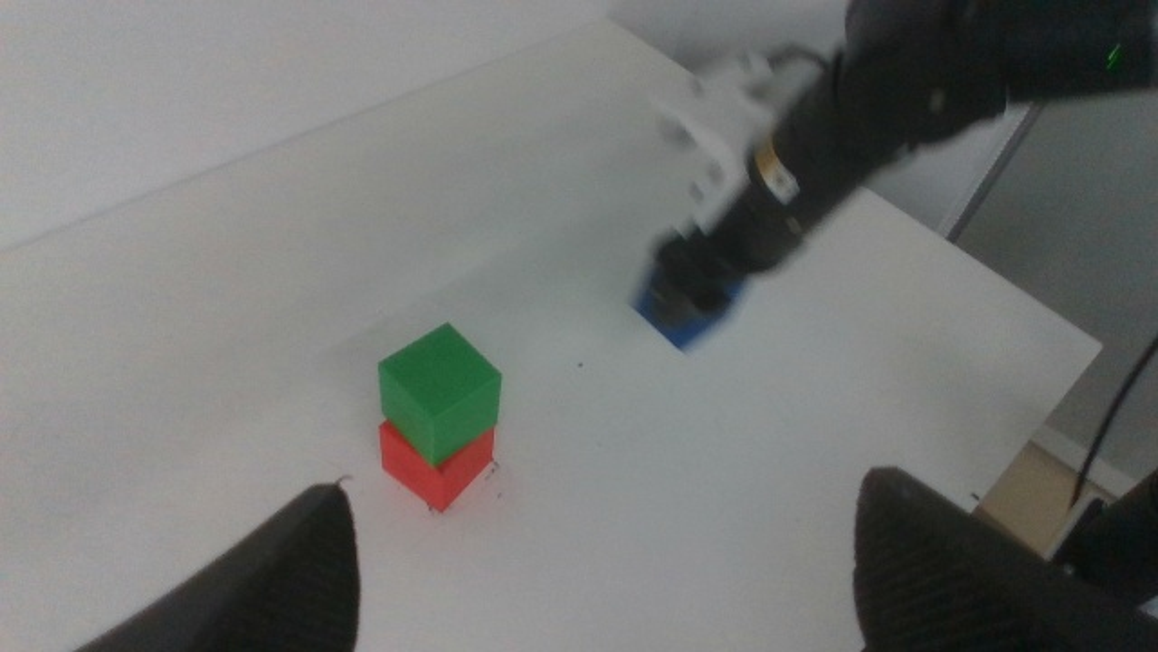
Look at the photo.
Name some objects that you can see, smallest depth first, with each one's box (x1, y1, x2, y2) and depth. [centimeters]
green cube: [378, 324, 501, 465], 44.0 cm
red cube: [380, 420, 494, 513], 48.7 cm

